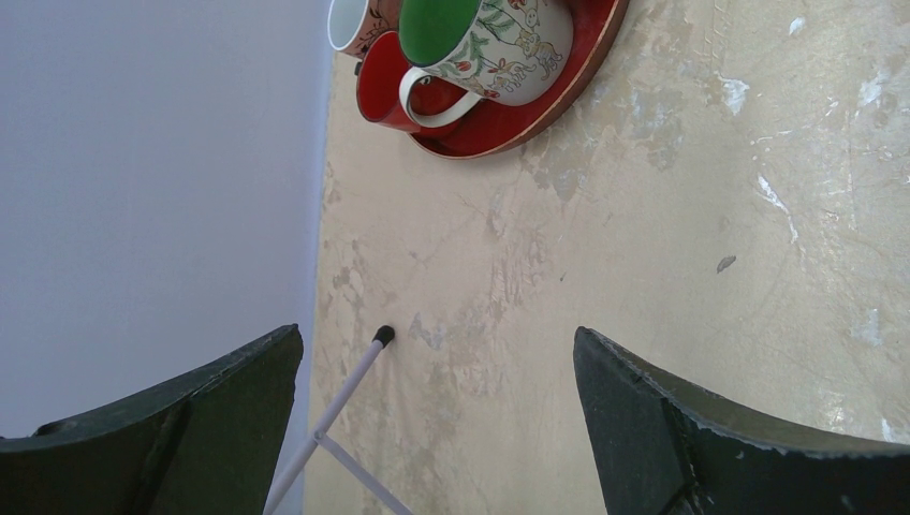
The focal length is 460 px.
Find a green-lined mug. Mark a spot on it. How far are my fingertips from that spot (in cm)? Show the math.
Where the fingertips would meet: pixel (437, 337), depth ≈ 14.8 cm
Green-lined mug: pixel (490, 45), depth ≈ 33.9 cm
Ahead = object depth - fingertip depth = 33.9 - 14.8 = 19.1 cm
Right of the fingertips ≈ 2.9 cm
Down from the fingertips ≈ -18.4 cm
Total distance = sqrt(ahead^2 + right^2 + down^2) = sqrt(19.1^2 + 2.9^2 + (-18.4)^2) = 26.7 cm
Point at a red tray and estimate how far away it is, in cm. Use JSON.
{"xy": [497, 128], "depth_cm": 44.2}
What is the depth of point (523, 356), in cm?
41.2
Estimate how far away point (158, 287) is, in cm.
59.3
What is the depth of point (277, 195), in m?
0.69
